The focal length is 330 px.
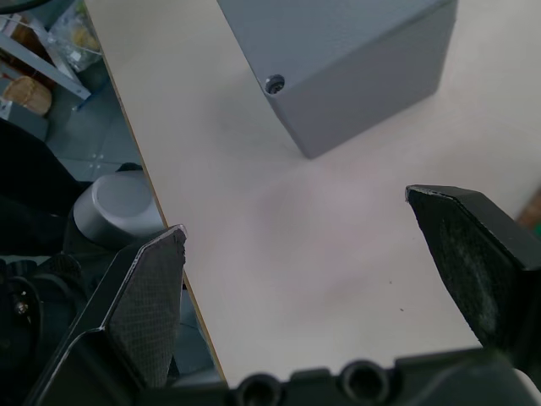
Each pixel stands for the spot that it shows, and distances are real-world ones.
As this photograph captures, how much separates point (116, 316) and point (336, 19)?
110mm

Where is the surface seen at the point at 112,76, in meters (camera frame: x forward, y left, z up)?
(0.223, 0.109, 0.085)

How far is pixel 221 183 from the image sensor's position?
171 mm

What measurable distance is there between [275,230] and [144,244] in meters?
0.081

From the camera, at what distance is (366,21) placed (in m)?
0.108

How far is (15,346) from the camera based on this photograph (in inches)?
8.82

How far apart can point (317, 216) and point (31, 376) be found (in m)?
0.231

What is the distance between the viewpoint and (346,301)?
13.5cm

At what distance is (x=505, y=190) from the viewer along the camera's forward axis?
0.436 ft

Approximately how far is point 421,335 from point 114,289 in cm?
11.0

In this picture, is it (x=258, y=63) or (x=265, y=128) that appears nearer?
(x=258, y=63)

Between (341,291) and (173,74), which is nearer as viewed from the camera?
(341,291)

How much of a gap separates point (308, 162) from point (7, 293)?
0.799 feet

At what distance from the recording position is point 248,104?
0.598 ft

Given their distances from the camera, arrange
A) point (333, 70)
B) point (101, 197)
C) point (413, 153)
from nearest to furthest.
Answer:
point (333, 70)
point (413, 153)
point (101, 197)

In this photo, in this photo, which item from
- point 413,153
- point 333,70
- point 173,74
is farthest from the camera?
point 173,74

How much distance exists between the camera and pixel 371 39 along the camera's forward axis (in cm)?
10.6

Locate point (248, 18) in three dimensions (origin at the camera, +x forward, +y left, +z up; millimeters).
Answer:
(126, 9, 70)

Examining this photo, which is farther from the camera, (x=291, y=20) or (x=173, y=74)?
(x=173, y=74)

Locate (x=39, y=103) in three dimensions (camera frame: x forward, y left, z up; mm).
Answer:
(1374, 980, 410)

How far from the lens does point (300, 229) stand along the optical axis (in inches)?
5.97

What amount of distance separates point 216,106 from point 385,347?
146 millimetres

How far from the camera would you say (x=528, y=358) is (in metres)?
0.061
